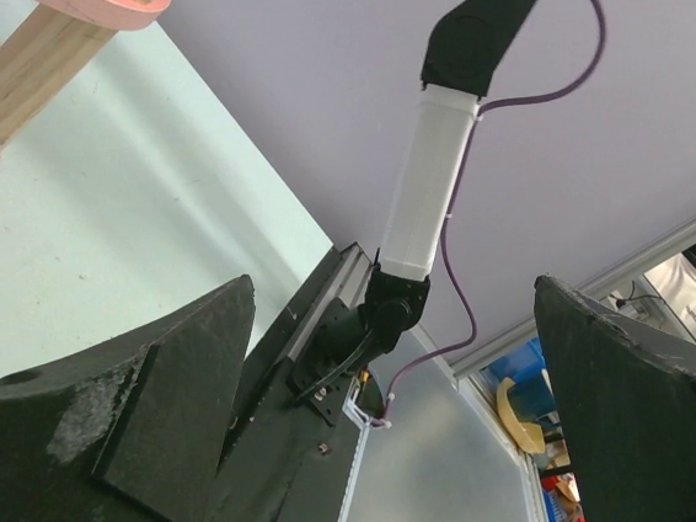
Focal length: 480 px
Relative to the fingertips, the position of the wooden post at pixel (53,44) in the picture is higher.
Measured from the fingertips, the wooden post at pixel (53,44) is 8 inches away.
